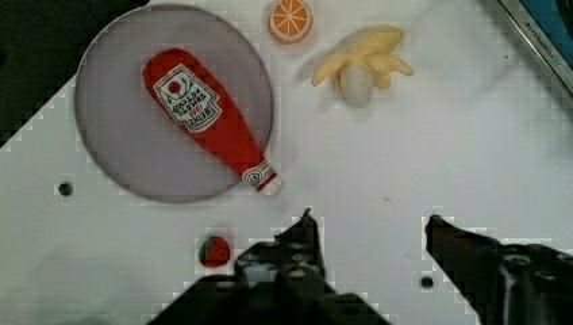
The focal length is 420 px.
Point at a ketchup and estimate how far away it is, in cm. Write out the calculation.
Position in the image: (203, 125)
Endpoints: (198, 141), (235, 106)
Apparent size = sqrt((235 - 198)^2 + (141 - 106)^2) = 51 px
True size: about 6.1 cm
Depth = focal length * true size / apparent size = 420 * 6.1 / 51 = 50.2 cm
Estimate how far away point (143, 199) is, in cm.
53.2
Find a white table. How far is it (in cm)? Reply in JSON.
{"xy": [419, 156], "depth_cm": 54.1}
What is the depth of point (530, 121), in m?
0.54
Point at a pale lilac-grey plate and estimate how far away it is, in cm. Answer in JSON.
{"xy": [122, 136], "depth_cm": 50.3}
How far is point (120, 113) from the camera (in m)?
0.50
